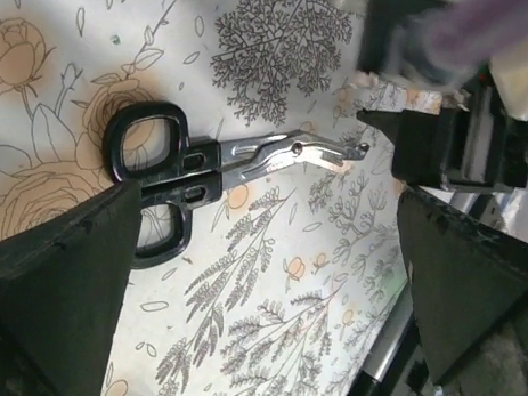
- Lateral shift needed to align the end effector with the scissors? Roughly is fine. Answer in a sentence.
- The TCP must translate sideways to align with the scissors, by 0.02 m to the left.
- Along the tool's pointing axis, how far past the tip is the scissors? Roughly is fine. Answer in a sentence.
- The remaining forward travel before the fingers are even with the scissors is 0.03 m.
